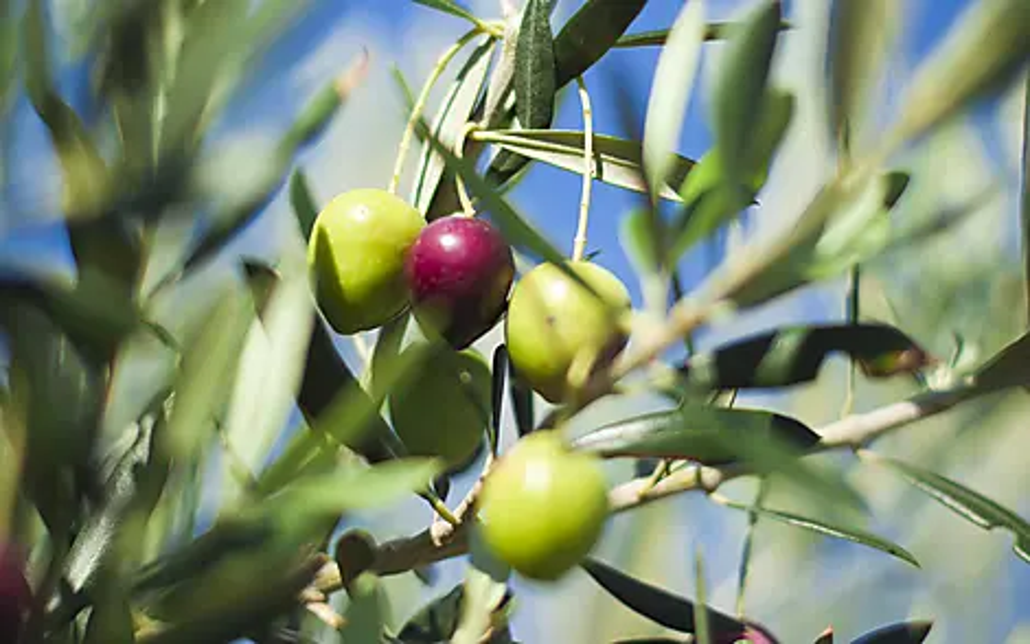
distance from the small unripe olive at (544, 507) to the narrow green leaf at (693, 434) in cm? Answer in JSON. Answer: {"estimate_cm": 2.5}
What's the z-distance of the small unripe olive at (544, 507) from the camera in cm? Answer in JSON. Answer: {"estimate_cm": 26.8}
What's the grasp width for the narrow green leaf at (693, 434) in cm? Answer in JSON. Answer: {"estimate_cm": 0.8}
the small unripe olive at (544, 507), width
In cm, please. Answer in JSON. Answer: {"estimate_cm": 1.8}
